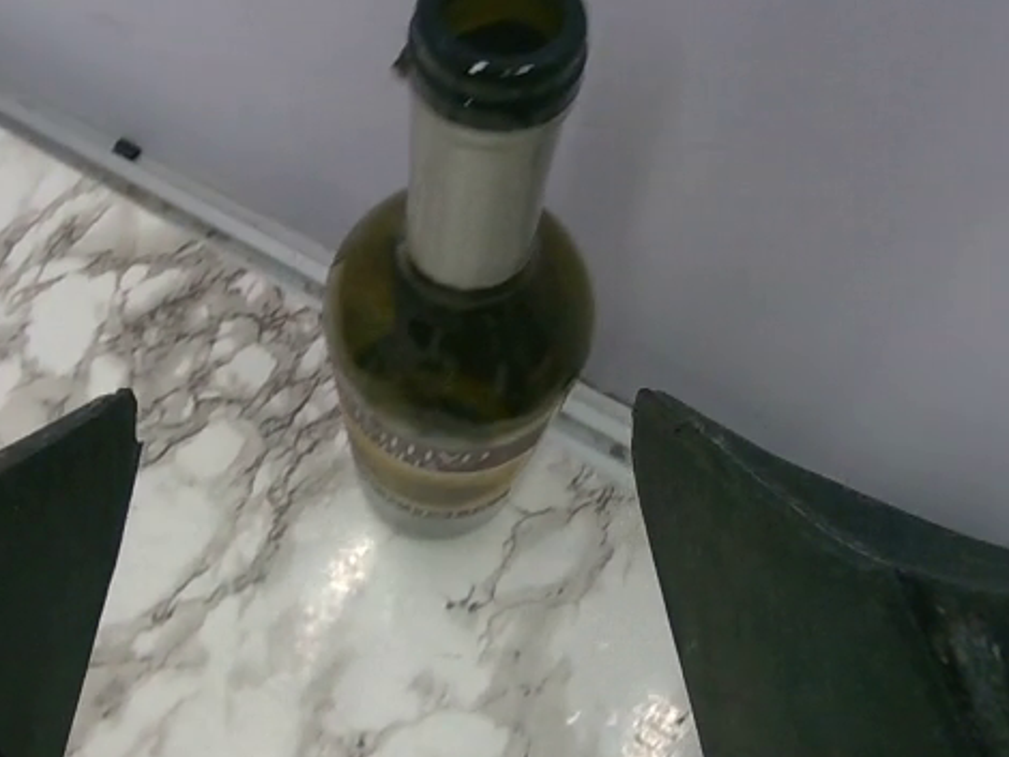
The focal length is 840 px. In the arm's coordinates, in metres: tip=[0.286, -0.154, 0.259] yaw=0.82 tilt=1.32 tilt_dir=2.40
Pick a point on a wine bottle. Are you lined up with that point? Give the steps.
Wine bottle: pixel (458, 316)
Where the gripper would land if it went straight down: (413, 594)
Offset right in the picture: about 0.015 m
Offset up in the picture: about 0.034 m
Picture right, in the arm's axes = (cos(yaw), sin(yaw)) = (cos(0.82), sin(0.82)) = (0.682, 0.731)
Picture up, in the arm's axes = (-sin(yaw), cos(yaw)) = (-0.731, 0.682)
Move = offset right * picture right + offset up * picture up = 0.015 * (0.682, 0.731) + 0.034 * (-0.731, 0.682) = (-0.015, 0.034) m
New position = tip + move = (0.286, -0.154) + (-0.015, 0.034) = (0.271, -0.120) m
Distance to move = sqrt((-0.015)^2 + 0.034^2) = 0.037 m
Lined up (within 0.02 m)? 0.037 >= 0.02, so no
